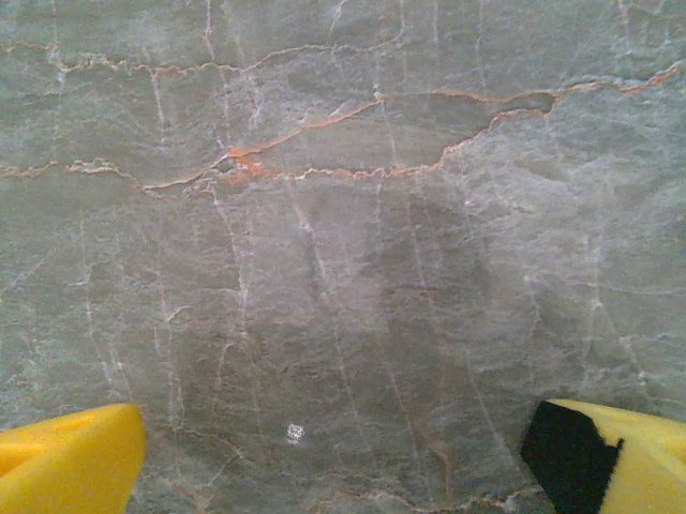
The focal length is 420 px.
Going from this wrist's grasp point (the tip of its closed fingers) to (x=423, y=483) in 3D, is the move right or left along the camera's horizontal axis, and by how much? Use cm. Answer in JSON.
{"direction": "right", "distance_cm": 1.8}

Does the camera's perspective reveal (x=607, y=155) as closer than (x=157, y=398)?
Yes

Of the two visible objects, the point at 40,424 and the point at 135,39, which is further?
the point at 135,39

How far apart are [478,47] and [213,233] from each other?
0.242 feet

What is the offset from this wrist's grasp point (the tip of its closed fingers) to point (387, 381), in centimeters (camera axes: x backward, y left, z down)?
(-0.2, -1.0, -0.6)

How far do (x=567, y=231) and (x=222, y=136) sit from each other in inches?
3.21

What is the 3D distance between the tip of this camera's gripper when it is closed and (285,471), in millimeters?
23

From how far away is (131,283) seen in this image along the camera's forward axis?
108 mm

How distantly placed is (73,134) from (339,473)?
0.110 m

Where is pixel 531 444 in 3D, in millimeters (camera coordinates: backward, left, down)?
(-90, -42, 40)

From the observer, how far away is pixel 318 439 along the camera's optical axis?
0.099 metres

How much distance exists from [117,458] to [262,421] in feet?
0.103

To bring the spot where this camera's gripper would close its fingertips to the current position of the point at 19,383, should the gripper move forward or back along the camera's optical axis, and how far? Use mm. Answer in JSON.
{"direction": "forward", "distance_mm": 21}

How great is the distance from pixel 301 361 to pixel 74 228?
0.070 metres

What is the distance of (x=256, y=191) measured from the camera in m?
0.101

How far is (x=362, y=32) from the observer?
96mm

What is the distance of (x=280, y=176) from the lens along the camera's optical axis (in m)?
0.100

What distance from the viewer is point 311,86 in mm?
98

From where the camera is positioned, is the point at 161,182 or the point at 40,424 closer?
the point at 40,424

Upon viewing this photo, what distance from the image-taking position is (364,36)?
9.6 centimetres

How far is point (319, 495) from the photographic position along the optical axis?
9.9 centimetres

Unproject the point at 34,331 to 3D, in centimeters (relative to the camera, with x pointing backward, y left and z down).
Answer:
(-11.4, 8.3, 2.0)

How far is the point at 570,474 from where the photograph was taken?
84 mm

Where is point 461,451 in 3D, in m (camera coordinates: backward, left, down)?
(-0.093, -0.027, 0.043)

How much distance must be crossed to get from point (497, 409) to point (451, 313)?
0.91 inches
